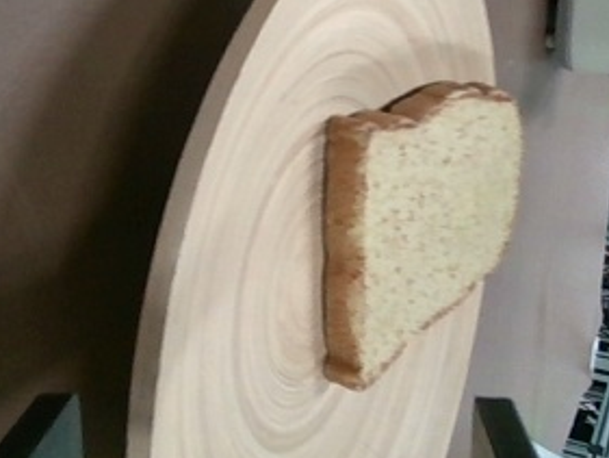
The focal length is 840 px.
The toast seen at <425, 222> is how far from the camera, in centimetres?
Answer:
36.9 centimetres
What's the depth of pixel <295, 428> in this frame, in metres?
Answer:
0.341 metres
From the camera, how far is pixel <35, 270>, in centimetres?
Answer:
21.5 centimetres
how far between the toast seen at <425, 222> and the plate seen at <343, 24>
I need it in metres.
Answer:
0.108 metres
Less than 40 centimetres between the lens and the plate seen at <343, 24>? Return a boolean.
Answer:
true
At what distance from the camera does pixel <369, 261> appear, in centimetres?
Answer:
33.9 centimetres
